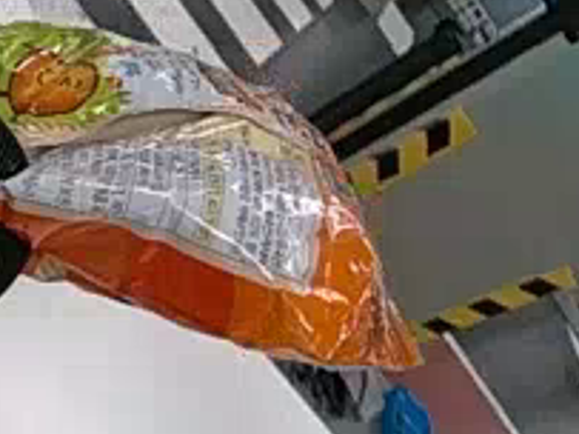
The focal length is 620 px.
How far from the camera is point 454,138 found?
2.102m

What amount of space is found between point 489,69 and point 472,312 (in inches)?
51.02

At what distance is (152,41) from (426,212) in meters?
1.183

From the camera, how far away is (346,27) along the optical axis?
509.0 centimetres

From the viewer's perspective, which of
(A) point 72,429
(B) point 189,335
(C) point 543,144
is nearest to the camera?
(A) point 72,429

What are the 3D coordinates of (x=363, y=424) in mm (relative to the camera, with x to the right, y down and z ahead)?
(252, 723, 2222)

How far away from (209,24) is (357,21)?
3071mm

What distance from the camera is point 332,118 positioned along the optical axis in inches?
83.90

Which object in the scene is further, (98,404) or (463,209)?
(463,209)

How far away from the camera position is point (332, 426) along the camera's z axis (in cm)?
207.8

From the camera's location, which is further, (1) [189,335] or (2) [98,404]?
(1) [189,335]

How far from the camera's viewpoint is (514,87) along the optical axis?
2.040m

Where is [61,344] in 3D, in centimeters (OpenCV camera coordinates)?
(-16.2, 9.0, 42.6)

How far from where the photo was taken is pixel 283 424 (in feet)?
1.980

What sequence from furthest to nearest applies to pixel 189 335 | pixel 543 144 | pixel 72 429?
1. pixel 543 144
2. pixel 189 335
3. pixel 72 429

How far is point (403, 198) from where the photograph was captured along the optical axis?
2.242 metres

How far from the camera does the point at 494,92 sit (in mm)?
2065

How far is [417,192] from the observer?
2.219 meters

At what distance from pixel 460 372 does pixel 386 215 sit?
136.4 centimetres

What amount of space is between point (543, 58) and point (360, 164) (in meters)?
0.670

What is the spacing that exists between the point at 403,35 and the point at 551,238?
5.649 metres

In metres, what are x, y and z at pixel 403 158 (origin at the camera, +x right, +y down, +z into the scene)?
(0.384, -0.202, 2.178)

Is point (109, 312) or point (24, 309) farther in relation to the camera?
point (109, 312)
